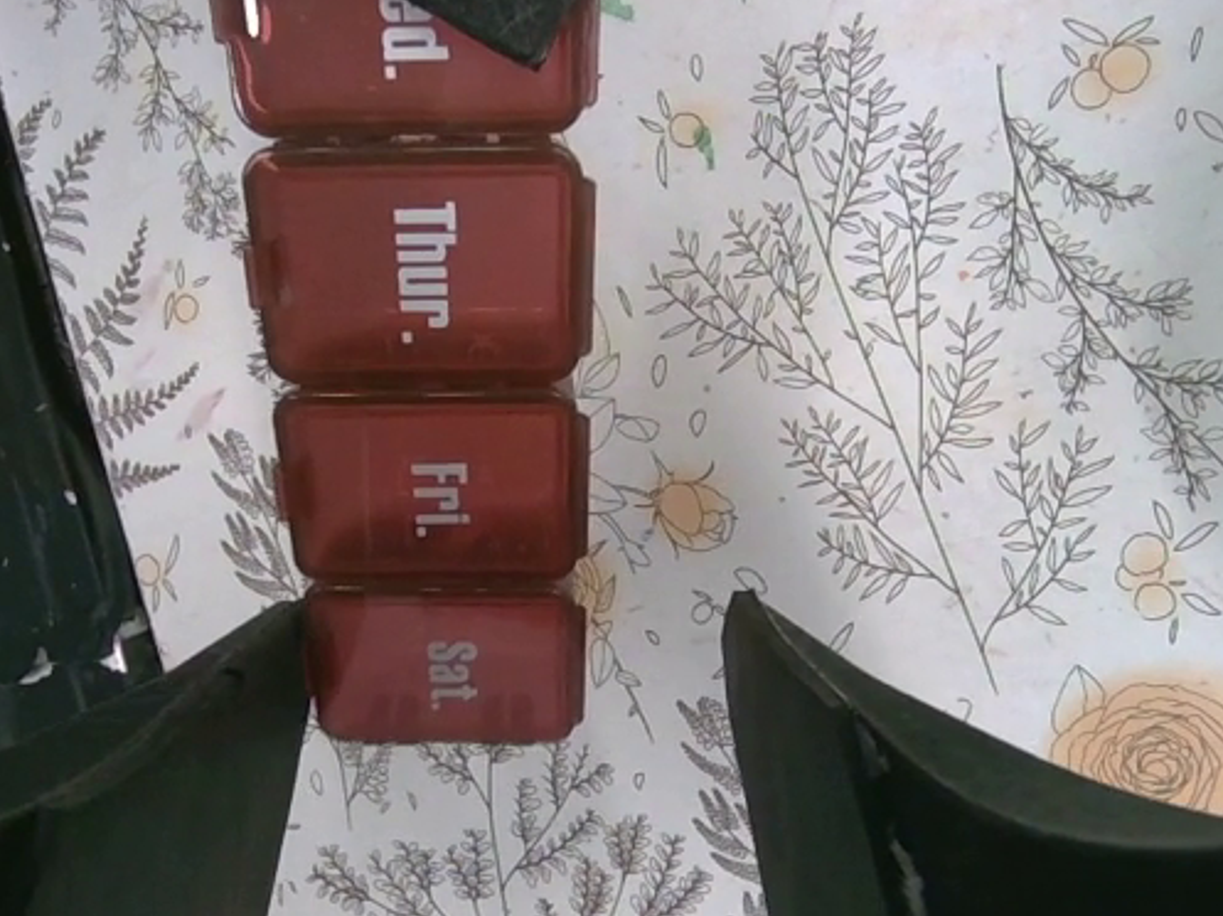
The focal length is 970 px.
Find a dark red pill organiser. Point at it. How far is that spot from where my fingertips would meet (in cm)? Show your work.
Where the fingertips would meet: at (518, 623), depth ≈ 14.9 cm
Dark red pill organiser: at (409, 267), depth ≈ 11.1 cm
Forward = object depth − fingertip depth = 11.1 − 14.9 = -3.8 cm
Right of the fingertips ≈ -1.2 cm
Down from the fingertips ≈ -4.6 cm
Distance = √(forward² + right² + down²) = √((-3.8)² + (-1.2)² + (-4.6)²) = 6.1 cm
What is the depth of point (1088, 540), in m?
0.212
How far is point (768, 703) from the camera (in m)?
0.123
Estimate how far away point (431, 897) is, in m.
0.253
